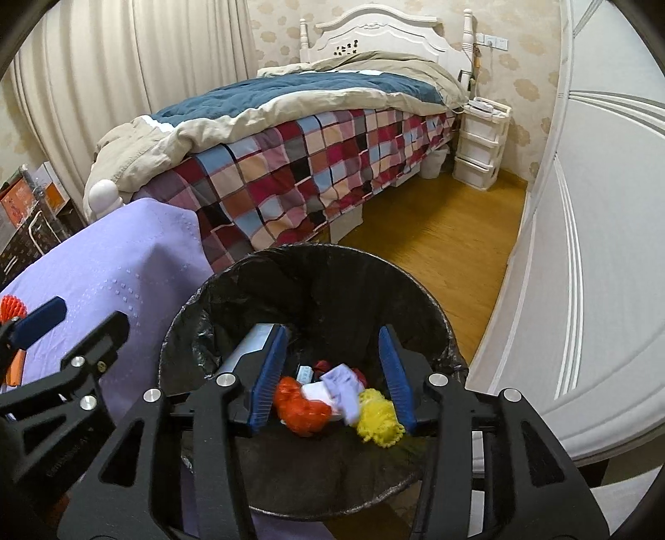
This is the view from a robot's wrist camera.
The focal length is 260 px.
### Can you tell me whether point (290, 446) or point (412, 405) is closer to the camera?
point (412, 405)

### At what distance from the camera does point (331, 184) appear? I need it in metres.
It's roughly 0.736 metres from the lens.

### Give an estimate of the distance between point (447, 170) and point (290, 446). I need it in metres.
My estimate is 1.788 metres.

### What depth does the camera see point (525, 161) at? I need it in metres.
Approximately 1.319 metres.

### Point (447, 170) — depth? I need it in metres.
1.547 metres or so.

### i need the depth for point (392, 293)
I need it in metres.
Point (392, 293) sits about 0.261 metres away.

### Give me the depth of point (513, 83). I need it in metres.
Approximately 1.030 metres.

